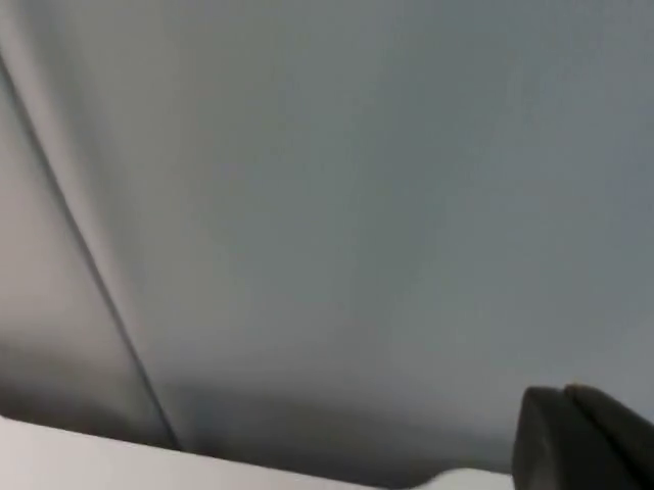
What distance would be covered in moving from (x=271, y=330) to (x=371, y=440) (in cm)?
17.1

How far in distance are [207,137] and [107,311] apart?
0.213m

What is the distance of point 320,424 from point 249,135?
0.314 metres

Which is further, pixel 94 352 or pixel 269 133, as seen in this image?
pixel 94 352

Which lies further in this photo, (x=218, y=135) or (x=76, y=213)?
(x=76, y=213)

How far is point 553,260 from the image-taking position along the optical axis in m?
0.355

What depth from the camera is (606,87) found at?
276mm

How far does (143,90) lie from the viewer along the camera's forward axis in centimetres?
32.4

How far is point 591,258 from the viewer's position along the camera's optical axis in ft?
1.141

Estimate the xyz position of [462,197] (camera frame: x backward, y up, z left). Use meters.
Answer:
(-0.334, 0.035, -0.073)

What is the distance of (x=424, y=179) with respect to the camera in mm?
330

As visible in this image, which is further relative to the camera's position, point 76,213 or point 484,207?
point 76,213

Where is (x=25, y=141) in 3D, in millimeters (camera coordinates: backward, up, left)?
(-368, 71, 176)

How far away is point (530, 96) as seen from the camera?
0.938ft

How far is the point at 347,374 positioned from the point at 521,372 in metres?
0.130

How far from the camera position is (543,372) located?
431mm

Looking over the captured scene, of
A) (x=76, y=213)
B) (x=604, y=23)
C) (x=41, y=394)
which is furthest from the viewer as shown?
(x=41, y=394)

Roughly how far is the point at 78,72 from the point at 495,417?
380 mm

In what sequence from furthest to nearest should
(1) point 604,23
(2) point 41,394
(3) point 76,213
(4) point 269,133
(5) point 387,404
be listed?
(2) point 41,394 > (5) point 387,404 > (3) point 76,213 > (4) point 269,133 > (1) point 604,23

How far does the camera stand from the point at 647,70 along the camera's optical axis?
26.6 cm

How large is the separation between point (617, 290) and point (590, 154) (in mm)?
99

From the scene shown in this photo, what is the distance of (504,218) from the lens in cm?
33.9

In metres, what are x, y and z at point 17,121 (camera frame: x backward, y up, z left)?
(-0.358, 0.080, 0.175)
